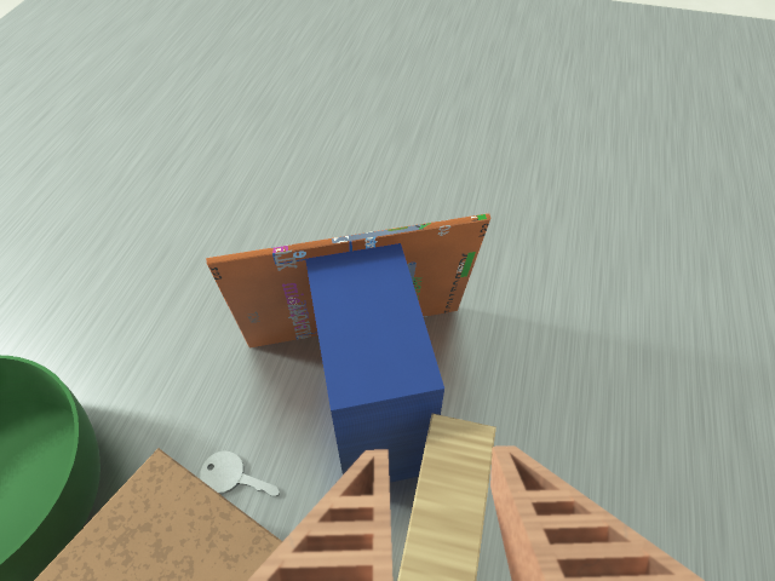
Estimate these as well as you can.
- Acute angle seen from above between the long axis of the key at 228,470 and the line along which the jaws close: 13°
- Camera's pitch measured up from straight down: 37°
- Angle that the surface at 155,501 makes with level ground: 0°
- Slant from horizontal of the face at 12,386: 79°
